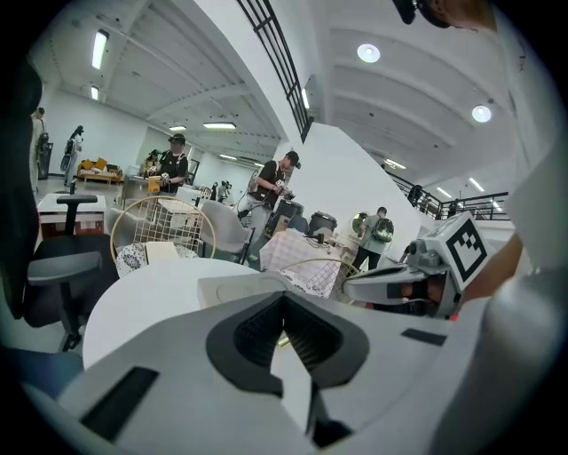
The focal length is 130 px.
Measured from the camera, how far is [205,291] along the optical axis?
0.755ft

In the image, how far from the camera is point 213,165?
5.366m

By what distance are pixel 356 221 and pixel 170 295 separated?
3622 millimetres

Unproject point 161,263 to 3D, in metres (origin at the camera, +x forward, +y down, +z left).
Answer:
(0.294, 0.103, 0.340)

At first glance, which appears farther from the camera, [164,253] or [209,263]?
[164,253]

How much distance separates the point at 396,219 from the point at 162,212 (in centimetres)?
463.5

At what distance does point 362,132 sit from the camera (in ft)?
15.774

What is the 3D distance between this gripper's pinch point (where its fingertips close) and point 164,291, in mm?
307

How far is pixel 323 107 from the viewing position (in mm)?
3827

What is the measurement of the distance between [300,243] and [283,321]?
1.082 meters

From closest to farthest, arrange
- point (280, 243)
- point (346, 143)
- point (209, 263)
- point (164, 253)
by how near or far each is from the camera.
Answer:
point (209, 263) → point (164, 253) → point (280, 243) → point (346, 143)

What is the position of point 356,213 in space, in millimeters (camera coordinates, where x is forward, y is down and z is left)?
(3174, -335, -1898)

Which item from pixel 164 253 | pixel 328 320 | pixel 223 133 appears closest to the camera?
pixel 328 320

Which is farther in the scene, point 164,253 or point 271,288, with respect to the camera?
point 164,253

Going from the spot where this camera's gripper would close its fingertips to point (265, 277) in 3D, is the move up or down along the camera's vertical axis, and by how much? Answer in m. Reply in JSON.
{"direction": "down", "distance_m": 0.090}

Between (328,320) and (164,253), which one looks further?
(164,253)

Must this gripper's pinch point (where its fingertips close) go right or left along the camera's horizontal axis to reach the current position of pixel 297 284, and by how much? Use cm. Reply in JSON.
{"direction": "right", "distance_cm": 9.0}

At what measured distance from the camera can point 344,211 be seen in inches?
127.79

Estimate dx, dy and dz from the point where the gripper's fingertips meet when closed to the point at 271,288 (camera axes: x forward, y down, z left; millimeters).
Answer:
(213, 104, 36)

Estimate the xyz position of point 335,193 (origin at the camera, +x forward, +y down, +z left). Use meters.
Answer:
(3.294, -0.871, -1.369)

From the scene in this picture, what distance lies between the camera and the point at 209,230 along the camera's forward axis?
0.929 m

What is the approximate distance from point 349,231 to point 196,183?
6.396 metres

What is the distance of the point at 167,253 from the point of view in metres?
0.500

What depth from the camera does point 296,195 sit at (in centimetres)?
353.6

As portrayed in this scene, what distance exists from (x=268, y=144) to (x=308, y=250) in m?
3.522

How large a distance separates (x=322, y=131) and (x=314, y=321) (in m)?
4.445

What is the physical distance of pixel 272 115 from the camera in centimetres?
197.5
